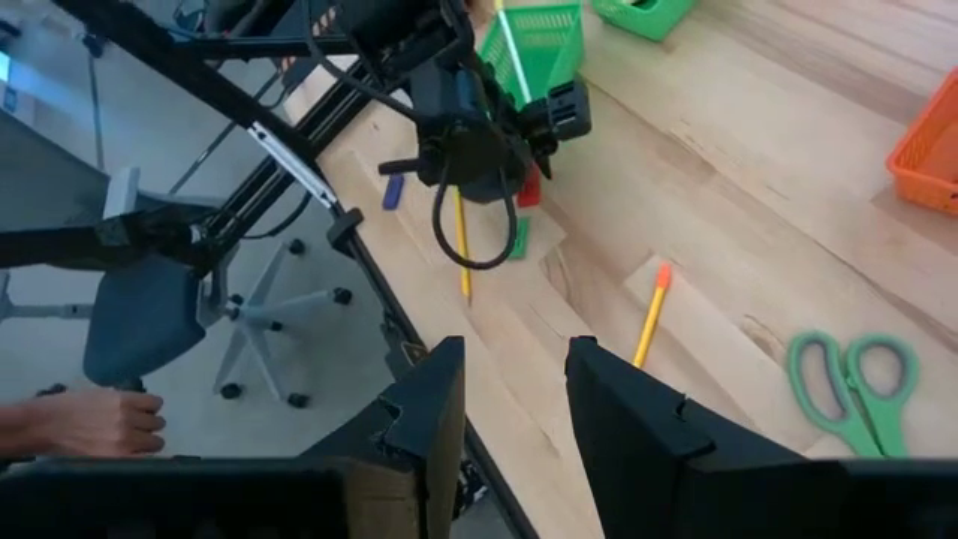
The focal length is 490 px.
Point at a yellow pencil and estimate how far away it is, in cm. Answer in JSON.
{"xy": [663, 282], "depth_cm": 43.1}
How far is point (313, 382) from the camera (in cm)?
173.1
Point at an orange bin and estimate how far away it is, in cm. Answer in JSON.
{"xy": [936, 184], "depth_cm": 31.7}
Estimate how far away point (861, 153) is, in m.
0.394
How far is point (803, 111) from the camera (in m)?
0.427
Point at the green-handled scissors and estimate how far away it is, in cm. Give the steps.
Location: (865, 427)
Opposite edges: (849, 444), (854, 341)
Apparent size = sqrt((854 - 849)^2 + (444 - 341)^2) = 103 px
Physical size: about 7.3 cm
Distance = focal length * physical size / apparent size = 490 * 7.3 / 103 = 34.7 cm
